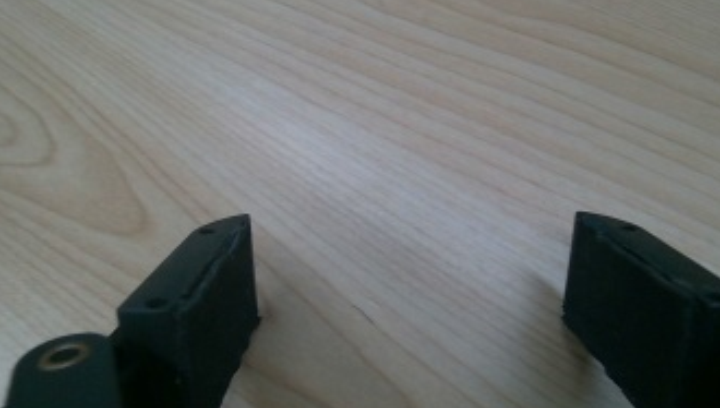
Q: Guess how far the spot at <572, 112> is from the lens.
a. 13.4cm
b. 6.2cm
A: a
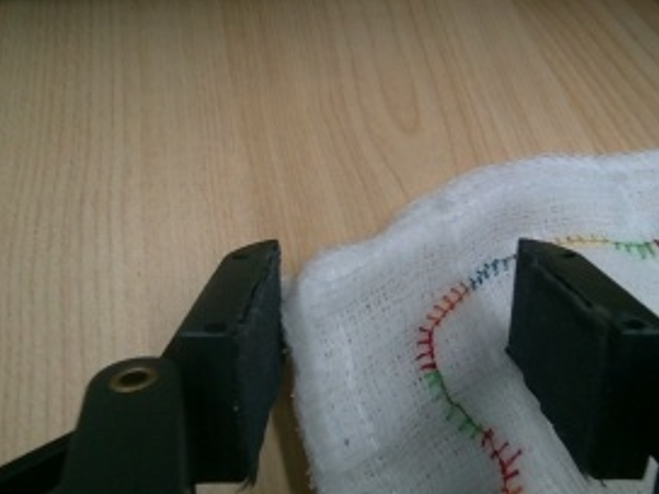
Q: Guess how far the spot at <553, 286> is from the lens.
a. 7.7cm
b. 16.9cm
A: a
